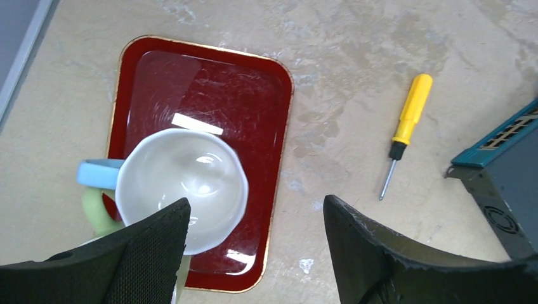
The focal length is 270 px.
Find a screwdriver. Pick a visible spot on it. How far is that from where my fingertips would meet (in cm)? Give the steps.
Where the fingertips would meet: at (258, 200), depth: about 14.8 cm
Screwdriver: at (410, 116), depth: about 29.3 cm
Ahead = object depth - fingertip depth = 29.3 - 14.8 = 14.5 cm
Right of the fingertips: about 15.6 cm
Down from the fingertips: about -6.6 cm
Straight-line distance = sqrt(ahead^2 + right^2 + down^2) = sqrt(14.5^2 + 15.6^2 + (-6.6)^2) = 22.3 cm
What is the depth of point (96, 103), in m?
0.271
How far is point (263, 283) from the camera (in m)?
0.299
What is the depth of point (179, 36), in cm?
27.8
